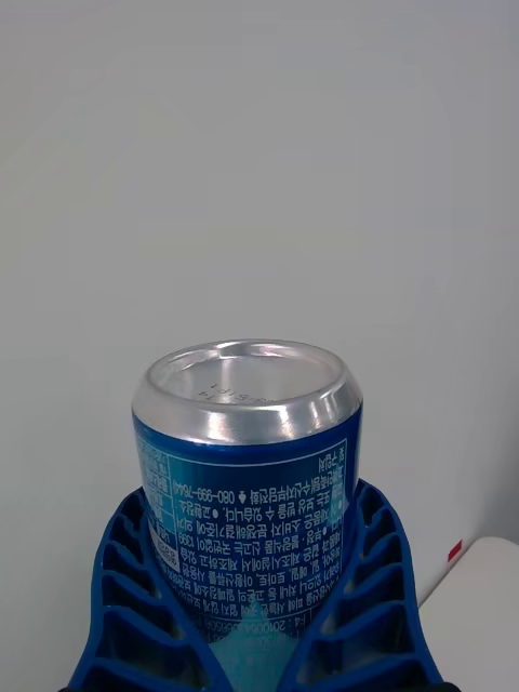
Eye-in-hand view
estimated depth of the spot at pixel (70,241):
23.9cm
measured distance the spot at pixel (293,95) to the spot at pixel (29,665):
41.6cm
the spot at pixel (26,337) compared to the spot at pixel (293,95), nearer:
the spot at pixel (26,337)
the spot at pixel (29,665) depth from viewpoint:
26.3cm
the spot at pixel (100,411) distance to camera:
26.5cm
